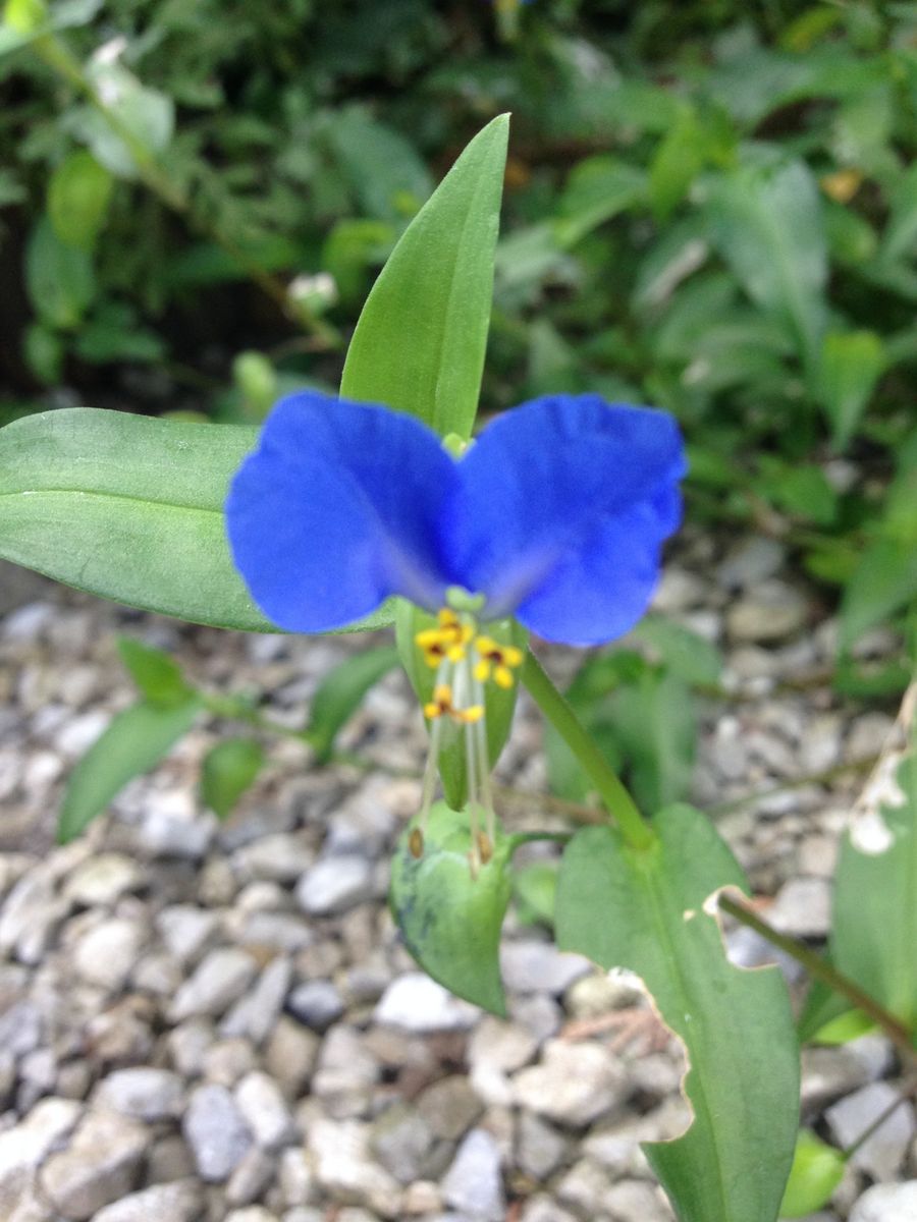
<question>Please tell me how long the blue flower is. I need it in inches. Digits only.</question>
<answer>1.0</answer>
<question>How wide is the blue petal near x=567, y=514, for grasping purposes? I need it in inches. Digits only.</question>
<answer>0.5</answer>
<question>Depth of the narrow lance-shaped leaf near x=436, y=298 from the viewer? I need it in inches. Digits only.</question>
<answer>4.3</answer>
